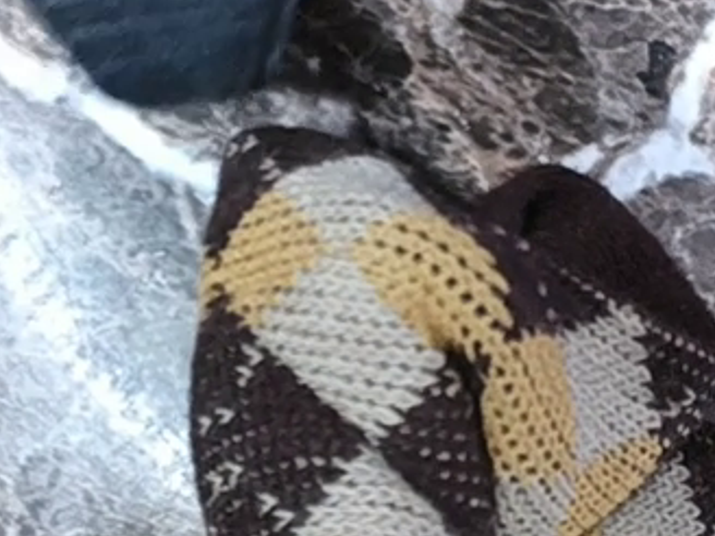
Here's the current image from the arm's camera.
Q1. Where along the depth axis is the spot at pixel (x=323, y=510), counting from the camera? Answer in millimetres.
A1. 62 millimetres

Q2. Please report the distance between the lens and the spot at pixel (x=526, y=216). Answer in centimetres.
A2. 8.5 centimetres

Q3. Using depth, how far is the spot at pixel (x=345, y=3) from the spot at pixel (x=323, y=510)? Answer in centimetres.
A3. 6.7 centimetres

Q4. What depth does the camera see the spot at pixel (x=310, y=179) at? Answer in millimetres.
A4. 74 millimetres

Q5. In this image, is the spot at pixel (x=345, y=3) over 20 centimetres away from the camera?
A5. No

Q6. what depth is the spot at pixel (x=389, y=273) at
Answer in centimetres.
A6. 6.7 centimetres

